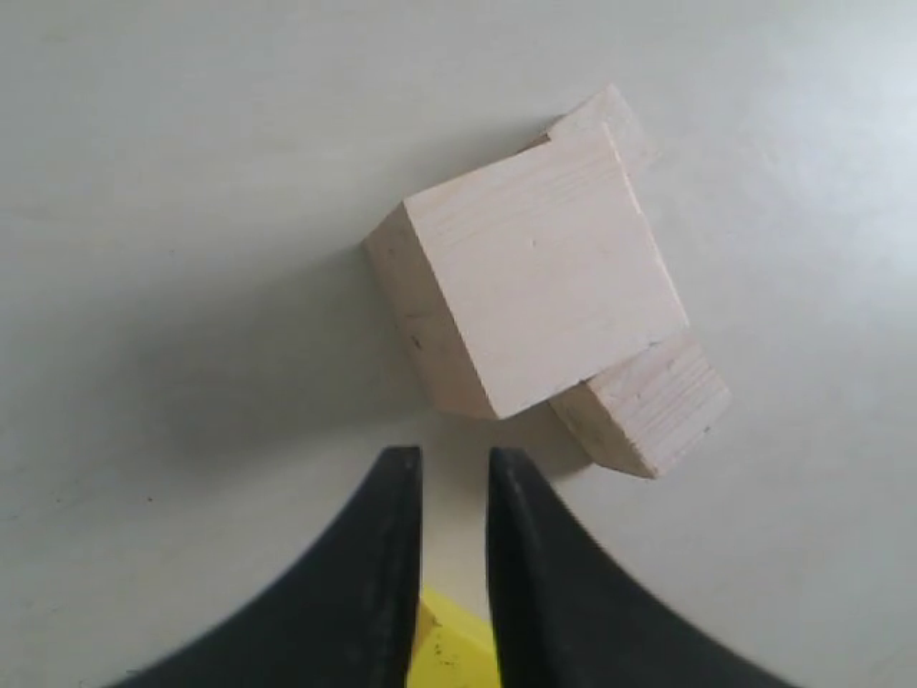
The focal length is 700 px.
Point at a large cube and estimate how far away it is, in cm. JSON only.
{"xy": [520, 268], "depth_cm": 23.1}
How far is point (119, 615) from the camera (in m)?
0.258
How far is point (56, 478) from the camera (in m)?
0.255
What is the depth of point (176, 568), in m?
0.265
